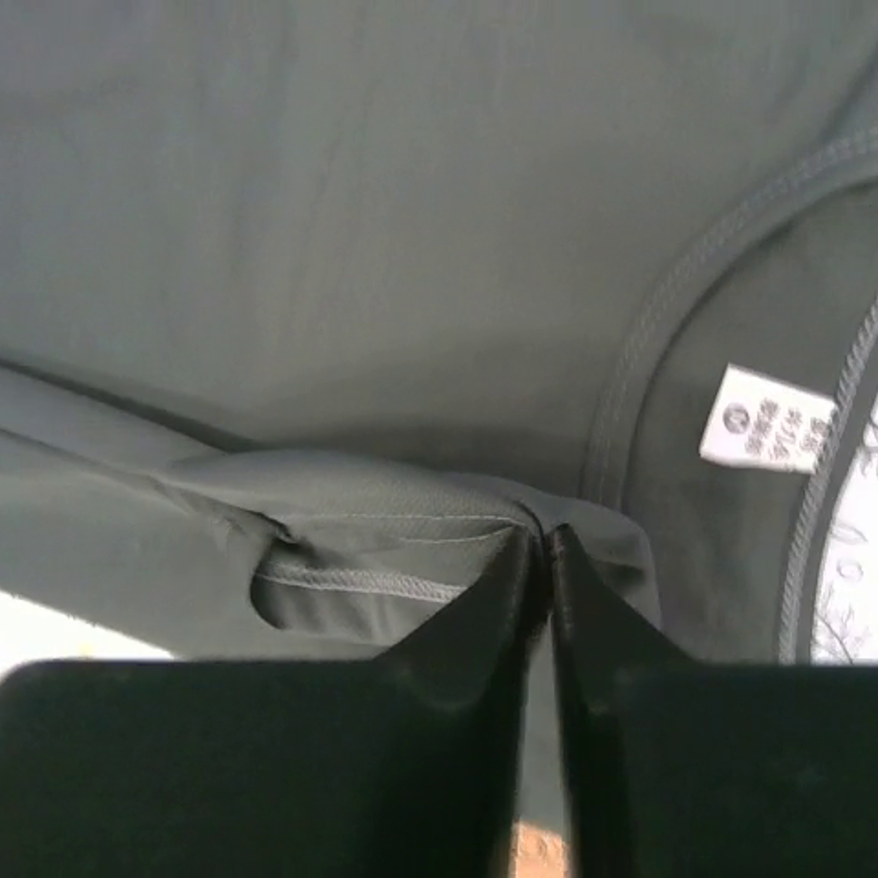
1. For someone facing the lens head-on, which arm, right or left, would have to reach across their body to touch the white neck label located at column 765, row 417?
Right.
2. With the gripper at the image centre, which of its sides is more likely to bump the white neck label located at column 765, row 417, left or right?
Right.
